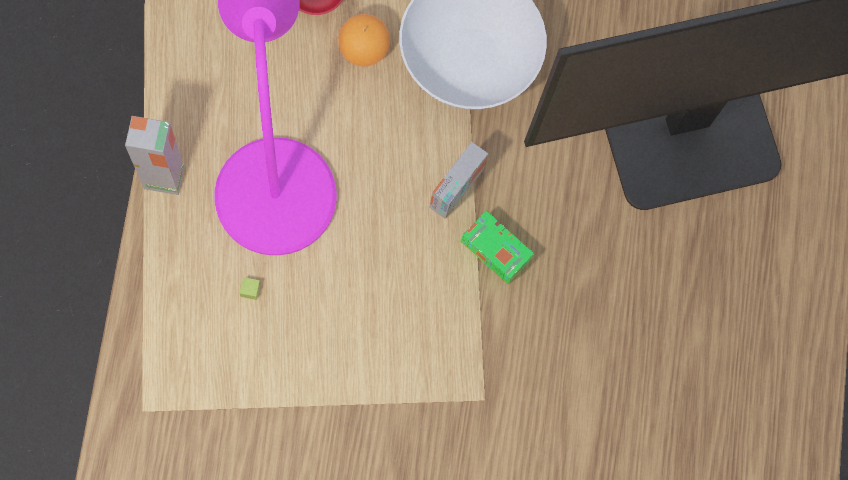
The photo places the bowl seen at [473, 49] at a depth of 6.8 feet.
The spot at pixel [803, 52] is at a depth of 5.9 feet.
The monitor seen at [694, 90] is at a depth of 6.0 feet.
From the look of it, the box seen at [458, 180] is 6.4 feet from the camera.
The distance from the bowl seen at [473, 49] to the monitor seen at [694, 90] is 1.2 feet.
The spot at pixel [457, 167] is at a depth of 6.4 feet.
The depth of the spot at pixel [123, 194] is 8.7 feet.
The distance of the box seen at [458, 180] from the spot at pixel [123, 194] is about 3.0 feet.
